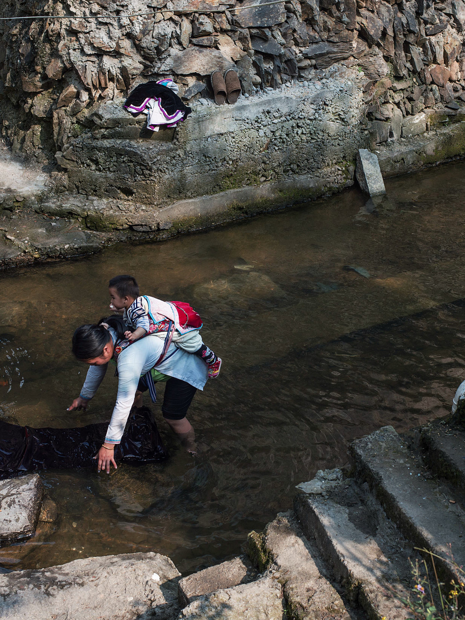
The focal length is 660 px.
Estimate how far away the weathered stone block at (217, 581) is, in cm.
292.8
